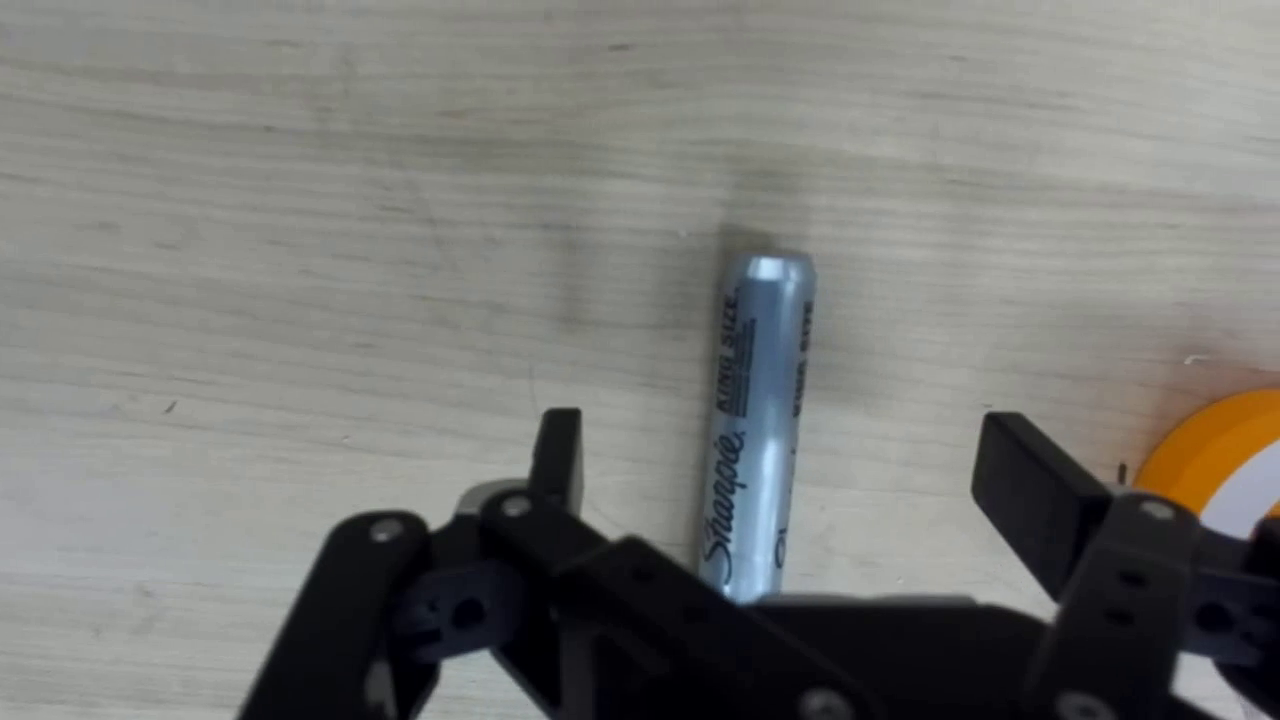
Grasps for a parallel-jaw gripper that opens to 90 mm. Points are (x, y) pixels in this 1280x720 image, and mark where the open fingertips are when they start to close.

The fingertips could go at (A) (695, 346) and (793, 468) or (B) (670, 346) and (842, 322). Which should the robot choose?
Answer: B

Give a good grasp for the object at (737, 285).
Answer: [[661, 405], [829, 412]]

